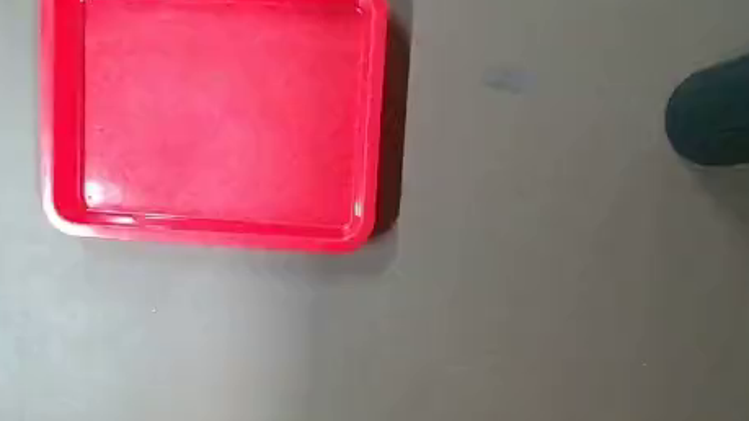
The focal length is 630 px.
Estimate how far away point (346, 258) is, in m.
0.65
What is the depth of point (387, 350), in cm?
65.9
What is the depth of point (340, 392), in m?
0.67
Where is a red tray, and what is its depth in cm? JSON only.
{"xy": [211, 92], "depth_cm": 63.1}
